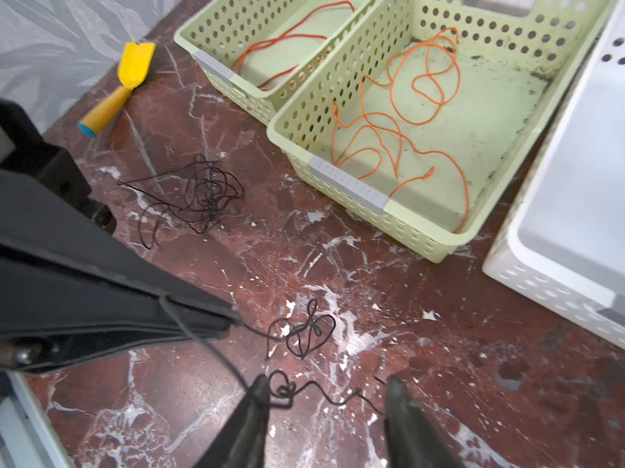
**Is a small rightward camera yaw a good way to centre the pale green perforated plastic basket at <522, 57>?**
Yes

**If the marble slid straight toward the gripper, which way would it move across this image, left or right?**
Left

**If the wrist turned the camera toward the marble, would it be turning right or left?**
Right

